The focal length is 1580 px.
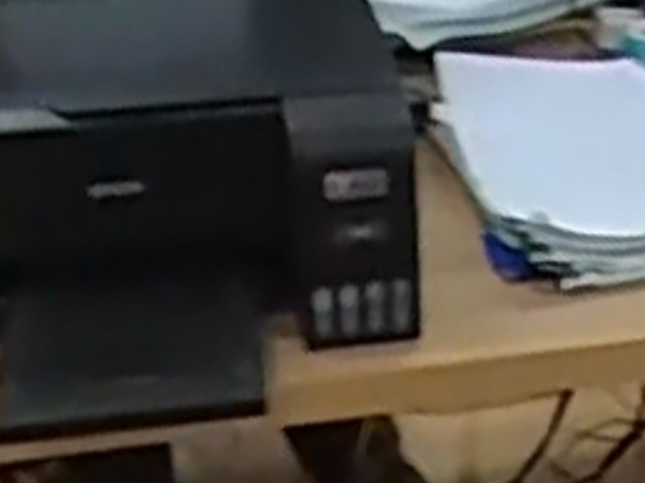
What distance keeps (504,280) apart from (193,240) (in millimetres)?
235

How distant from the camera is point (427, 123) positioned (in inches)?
55.39

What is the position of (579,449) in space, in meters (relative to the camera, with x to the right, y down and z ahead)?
(0.362, 0.295, 2.221)

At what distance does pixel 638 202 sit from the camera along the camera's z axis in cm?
130.6

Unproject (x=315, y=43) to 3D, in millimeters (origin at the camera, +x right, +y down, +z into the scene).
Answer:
(-6, -167, 1335)

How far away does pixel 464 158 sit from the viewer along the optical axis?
1392mm

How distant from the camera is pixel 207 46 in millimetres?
1399

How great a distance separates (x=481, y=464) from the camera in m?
2.23

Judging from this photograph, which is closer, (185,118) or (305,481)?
(185,118)

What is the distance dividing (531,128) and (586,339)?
0.28 metres

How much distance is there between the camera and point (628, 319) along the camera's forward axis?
1130mm

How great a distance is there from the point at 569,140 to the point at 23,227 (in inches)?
18.34

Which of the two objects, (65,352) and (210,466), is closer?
(65,352)

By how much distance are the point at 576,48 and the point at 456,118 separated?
274mm

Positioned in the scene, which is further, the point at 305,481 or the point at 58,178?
the point at 305,481

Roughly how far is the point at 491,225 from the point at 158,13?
0.36 metres

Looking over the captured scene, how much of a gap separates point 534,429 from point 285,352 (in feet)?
3.74

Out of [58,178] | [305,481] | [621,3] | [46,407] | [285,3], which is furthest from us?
[305,481]

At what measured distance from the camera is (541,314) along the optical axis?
45.00 inches

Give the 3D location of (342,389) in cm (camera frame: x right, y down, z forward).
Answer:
(1.4, 10.5, 112.4)

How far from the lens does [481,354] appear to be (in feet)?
3.64

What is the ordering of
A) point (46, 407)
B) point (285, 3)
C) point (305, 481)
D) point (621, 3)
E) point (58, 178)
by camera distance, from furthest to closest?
1. point (305, 481)
2. point (621, 3)
3. point (285, 3)
4. point (58, 178)
5. point (46, 407)

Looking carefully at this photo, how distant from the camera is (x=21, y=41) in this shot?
1.37 meters
